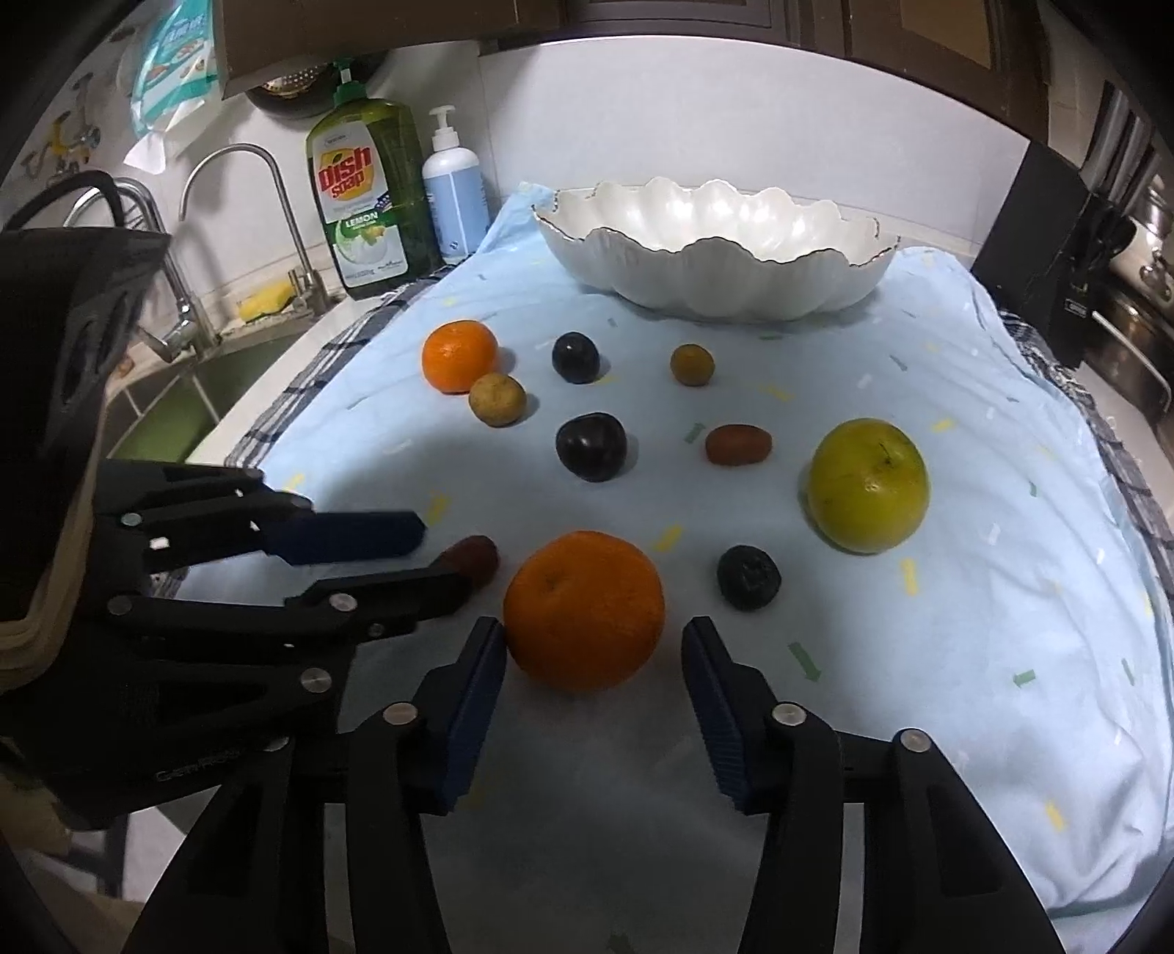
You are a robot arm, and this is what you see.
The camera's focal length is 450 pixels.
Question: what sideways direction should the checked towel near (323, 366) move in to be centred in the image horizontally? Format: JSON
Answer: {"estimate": "right"}

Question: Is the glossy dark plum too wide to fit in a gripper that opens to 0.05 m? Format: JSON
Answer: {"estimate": false}

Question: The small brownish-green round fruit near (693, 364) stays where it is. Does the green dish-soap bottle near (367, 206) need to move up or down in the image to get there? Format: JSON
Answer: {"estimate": "down"}

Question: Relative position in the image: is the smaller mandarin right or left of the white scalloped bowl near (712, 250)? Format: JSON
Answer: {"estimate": "left"}

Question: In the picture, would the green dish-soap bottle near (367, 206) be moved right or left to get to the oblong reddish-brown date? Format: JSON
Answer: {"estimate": "right"}

